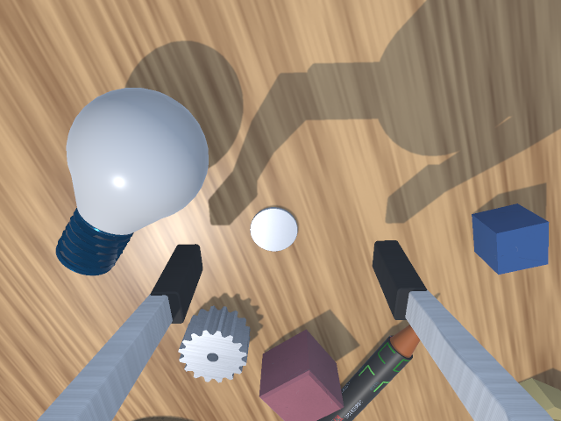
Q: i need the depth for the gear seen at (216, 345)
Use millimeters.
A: Approx. 185 mm.
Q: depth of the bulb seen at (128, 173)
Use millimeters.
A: Approx. 116 mm.
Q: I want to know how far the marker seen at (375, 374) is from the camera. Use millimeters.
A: Approx. 199 mm.
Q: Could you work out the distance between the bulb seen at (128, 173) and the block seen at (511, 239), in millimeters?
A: Approx. 163 mm.
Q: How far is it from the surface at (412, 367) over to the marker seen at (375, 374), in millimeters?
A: Approx. 33 mm.
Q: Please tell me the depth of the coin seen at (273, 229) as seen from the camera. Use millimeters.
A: Approx. 179 mm.
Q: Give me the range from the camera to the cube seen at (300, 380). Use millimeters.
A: Approx. 177 mm.
